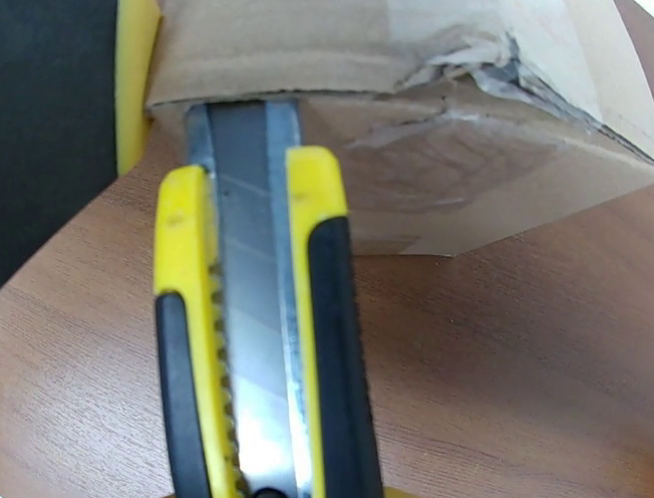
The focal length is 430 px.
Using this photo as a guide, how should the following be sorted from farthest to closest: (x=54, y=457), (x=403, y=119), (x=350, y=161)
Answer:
(x=54, y=457) > (x=350, y=161) > (x=403, y=119)

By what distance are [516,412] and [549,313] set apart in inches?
2.54

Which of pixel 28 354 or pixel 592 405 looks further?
pixel 592 405

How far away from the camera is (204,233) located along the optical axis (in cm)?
6.0

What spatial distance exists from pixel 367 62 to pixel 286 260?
35mm

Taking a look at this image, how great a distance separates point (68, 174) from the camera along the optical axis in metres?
0.054

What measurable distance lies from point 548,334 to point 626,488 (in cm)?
16.7

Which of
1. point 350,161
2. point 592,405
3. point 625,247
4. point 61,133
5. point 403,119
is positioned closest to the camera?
point 61,133

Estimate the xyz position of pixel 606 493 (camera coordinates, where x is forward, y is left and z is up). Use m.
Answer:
(0.220, -0.219, -0.176)

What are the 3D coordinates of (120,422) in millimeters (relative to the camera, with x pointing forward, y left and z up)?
(203, 116, -96)

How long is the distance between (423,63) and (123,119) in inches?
1.97

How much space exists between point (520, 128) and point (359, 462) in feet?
0.203

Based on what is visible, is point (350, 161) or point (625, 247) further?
point (625, 247)

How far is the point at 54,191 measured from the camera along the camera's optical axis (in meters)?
0.052

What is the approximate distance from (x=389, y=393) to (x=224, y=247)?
0.600 ft

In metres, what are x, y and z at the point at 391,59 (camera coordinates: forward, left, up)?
(0.064, -0.011, 0.031)

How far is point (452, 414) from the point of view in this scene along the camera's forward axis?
22.1 cm

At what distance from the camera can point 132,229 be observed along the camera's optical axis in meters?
0.222

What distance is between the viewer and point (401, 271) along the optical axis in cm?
23.2

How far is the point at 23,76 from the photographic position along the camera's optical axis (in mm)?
41

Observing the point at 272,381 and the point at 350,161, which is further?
the point at 350,161

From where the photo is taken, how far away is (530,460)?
21.9cm

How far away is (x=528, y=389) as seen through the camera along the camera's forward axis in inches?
8.95
